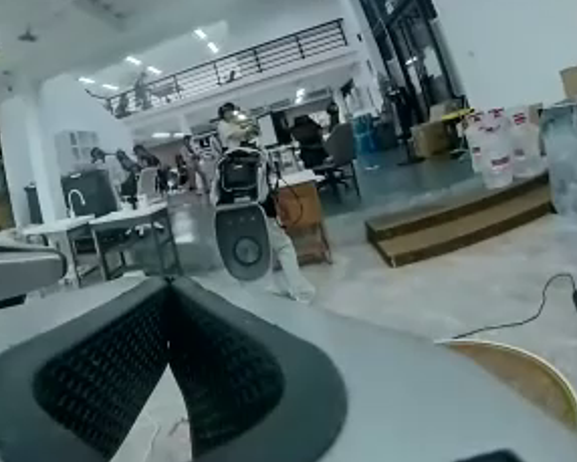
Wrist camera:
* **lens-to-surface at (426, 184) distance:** 330 cm
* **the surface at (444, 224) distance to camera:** 271 cm
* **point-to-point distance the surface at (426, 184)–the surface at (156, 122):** 418 cm
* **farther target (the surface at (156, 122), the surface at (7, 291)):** the surface at (156, 122)
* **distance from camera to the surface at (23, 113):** 287 cm
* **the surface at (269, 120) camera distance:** 390 cm
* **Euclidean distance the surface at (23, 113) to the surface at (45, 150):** 81 cm
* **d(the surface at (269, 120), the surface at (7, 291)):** 403 cm
